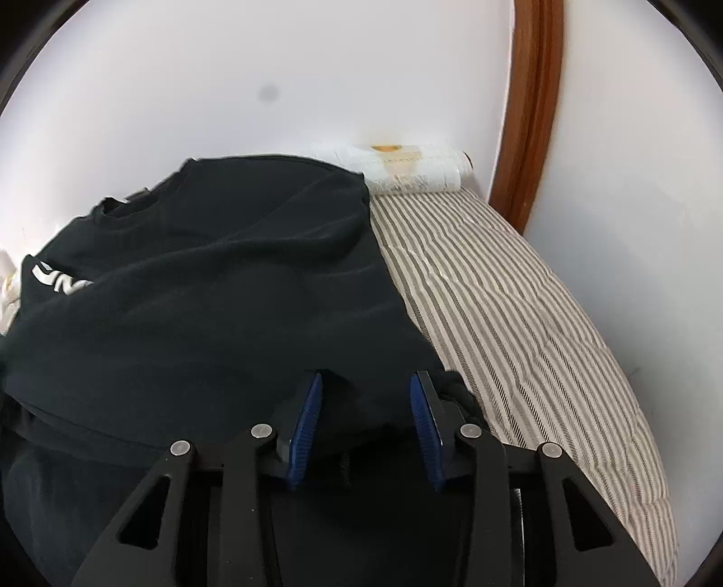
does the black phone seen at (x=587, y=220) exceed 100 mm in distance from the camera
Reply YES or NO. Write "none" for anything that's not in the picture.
none
Which is further into the scene, the point at (x=366, y=104) or the point at (x=434, y=310)?
The point at (x=366, y=104)
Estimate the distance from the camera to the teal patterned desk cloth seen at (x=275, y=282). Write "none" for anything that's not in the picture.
none
Can the camera see the striped bed right now? Reply YES or NO.
YES
